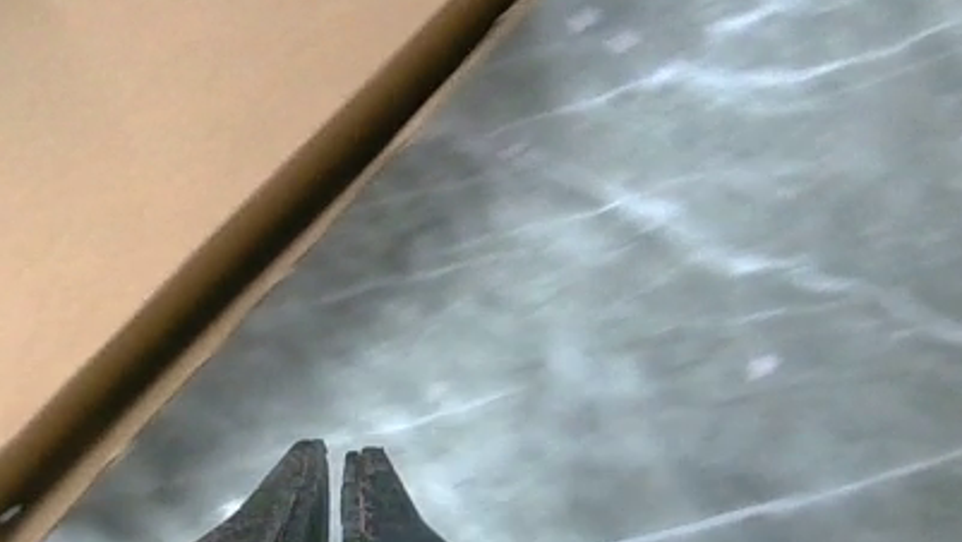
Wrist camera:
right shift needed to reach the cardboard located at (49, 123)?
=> nope
